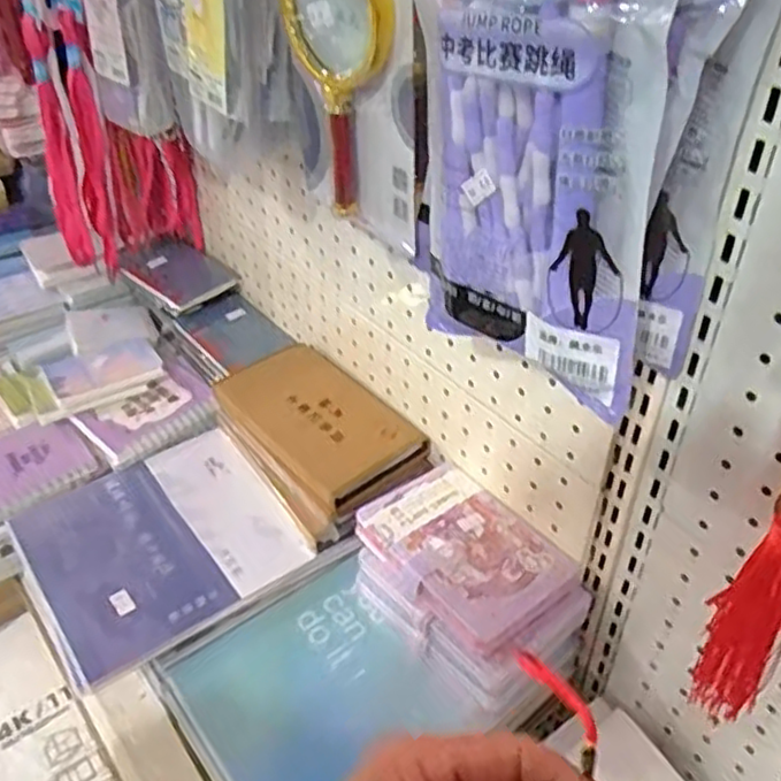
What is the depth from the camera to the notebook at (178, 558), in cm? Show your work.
Edges: (41, 617), (279, 499)
Actual span across the line of sight ≈ 22.0 cm
Span in the image = √((279 - 41)² + (617 - 499)²) = 266 px
Focal length ≈ 770 px
Depth = focal length · actual span / span in the image = 770 · 22.0 / 266 = 63.7 cm
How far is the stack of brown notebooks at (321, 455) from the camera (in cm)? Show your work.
Edges: (220, 382), (339, 535)
Actual span across the line of sight ≈ 17.3 cm
Span in the image = √((339 - 220)² + (535 - 382)²) = 194 px
Depth = focal length · actual span / span in the image = 770 · 17.3 / 194 = 68.7 cm
